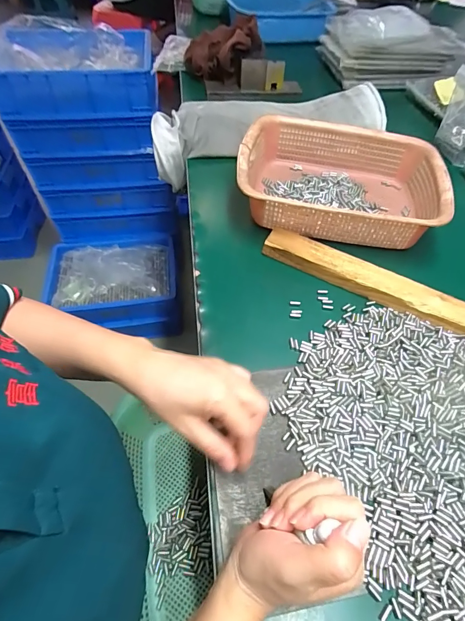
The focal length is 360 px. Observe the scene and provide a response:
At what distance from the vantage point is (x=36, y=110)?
991 millimetres

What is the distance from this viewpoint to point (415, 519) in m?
0.291

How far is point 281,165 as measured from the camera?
62.0 centimetres

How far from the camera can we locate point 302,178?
1.989 ft

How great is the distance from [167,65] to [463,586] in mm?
1064

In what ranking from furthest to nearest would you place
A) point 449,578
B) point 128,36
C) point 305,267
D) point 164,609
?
point 128,36, point 305,267, point 164,609, point 449,578

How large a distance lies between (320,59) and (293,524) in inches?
42.57

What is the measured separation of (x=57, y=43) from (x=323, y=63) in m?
0.723

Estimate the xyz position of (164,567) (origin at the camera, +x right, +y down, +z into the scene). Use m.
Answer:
(-0.073, 0.284, 0.388)

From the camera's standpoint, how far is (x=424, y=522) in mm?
290

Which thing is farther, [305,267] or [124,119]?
[124,119]

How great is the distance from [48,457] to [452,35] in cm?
112.9

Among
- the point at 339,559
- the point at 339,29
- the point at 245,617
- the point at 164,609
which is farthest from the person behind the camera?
the point at 339,29

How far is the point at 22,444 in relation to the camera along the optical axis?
0.207m

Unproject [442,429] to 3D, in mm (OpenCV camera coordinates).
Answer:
(208, 118, 331)

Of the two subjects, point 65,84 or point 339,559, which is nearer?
point 339,559

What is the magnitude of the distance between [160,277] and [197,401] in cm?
98.5

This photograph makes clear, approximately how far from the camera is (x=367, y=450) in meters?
0.329

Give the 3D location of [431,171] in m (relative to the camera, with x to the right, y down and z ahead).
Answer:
(0.298, -0.203, 0.524)

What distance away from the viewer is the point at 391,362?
384 millimetres

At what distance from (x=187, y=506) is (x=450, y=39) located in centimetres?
109.9

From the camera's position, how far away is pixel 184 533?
40.7cm

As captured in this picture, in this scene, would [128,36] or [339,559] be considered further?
[128,36]
